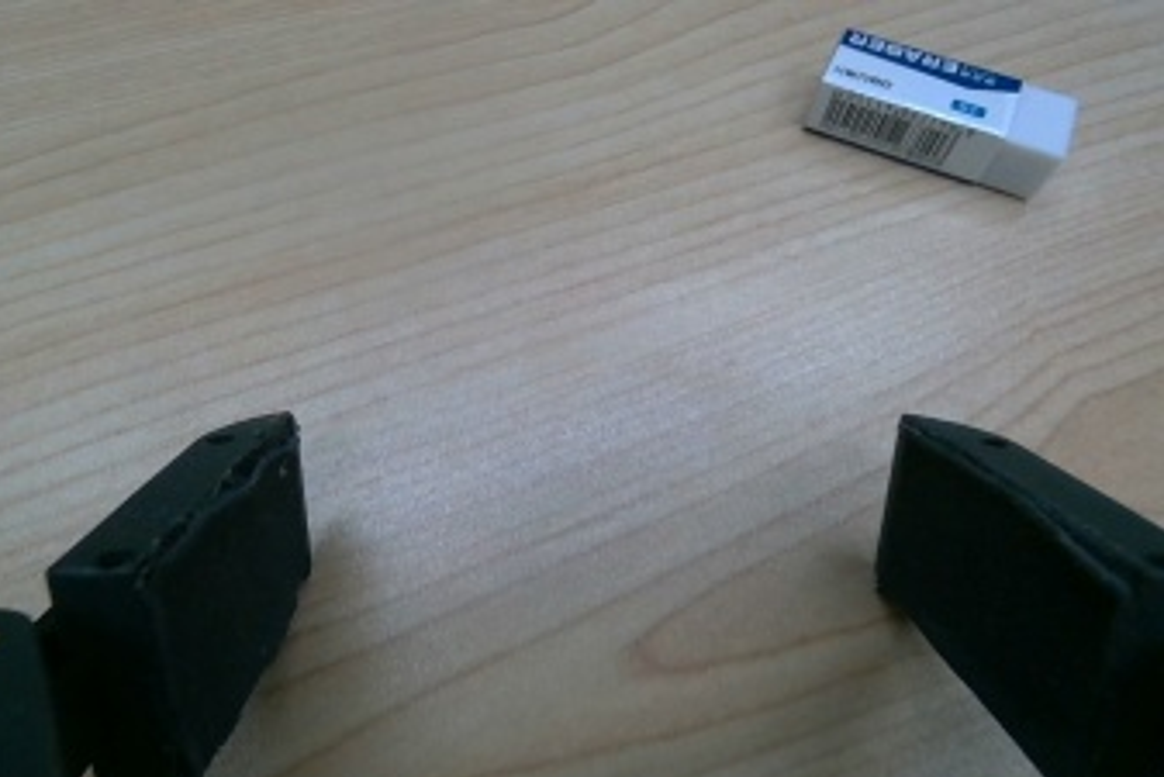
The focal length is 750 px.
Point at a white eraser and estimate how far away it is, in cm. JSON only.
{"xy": [937, 108], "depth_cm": 13.0}
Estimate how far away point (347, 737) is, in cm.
9.3
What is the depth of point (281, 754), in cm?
9.2
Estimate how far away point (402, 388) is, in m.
0.117
